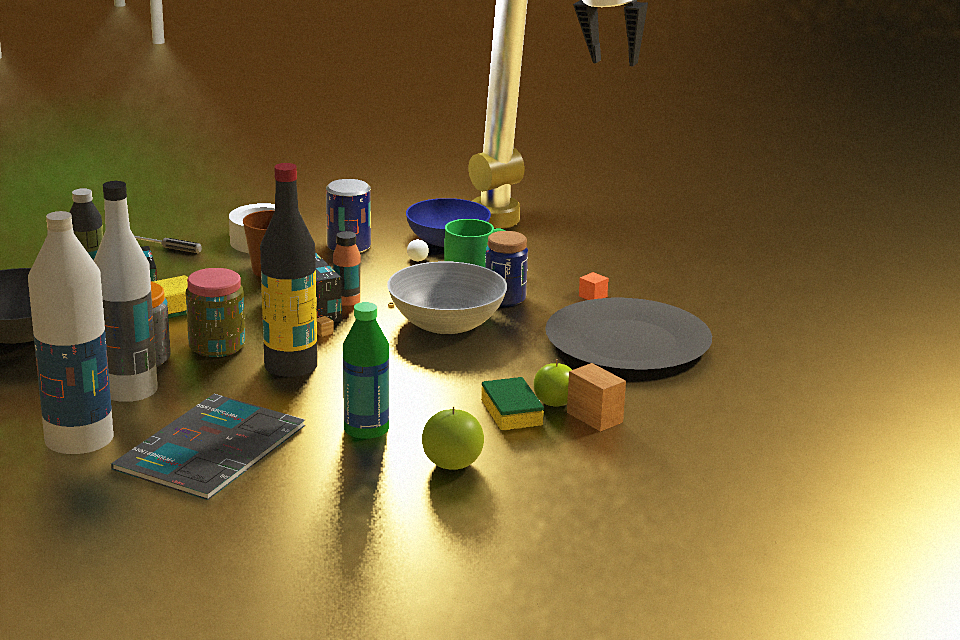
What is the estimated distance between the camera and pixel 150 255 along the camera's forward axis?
2589mm

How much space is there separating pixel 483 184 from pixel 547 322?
440 millimetres

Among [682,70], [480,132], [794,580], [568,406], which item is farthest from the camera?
[682,70]

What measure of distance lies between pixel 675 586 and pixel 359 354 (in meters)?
0.517

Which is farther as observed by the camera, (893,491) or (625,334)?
(625,334)

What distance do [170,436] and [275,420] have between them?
140mm

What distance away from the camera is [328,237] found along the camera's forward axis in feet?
8.820

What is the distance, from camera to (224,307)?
2.292 metres

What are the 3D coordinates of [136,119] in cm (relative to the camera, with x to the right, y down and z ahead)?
(-70.6, -41.2, 330.4)

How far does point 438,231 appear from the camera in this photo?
105.18 inches

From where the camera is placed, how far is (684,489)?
2.023 meters

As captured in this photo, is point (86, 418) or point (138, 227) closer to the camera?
point (86, 418)

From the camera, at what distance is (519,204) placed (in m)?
2.827

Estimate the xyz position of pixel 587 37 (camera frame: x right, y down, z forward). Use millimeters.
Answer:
(166, -437, 2485)

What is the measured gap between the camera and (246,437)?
2.096 metres

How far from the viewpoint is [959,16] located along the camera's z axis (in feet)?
13.978

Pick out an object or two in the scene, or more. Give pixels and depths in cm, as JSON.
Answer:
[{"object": "jar", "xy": [509, 263], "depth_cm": 247.5}, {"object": "screwdriver", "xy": [176, 244], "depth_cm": 267.3}]

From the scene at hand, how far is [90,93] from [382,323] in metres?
1.320
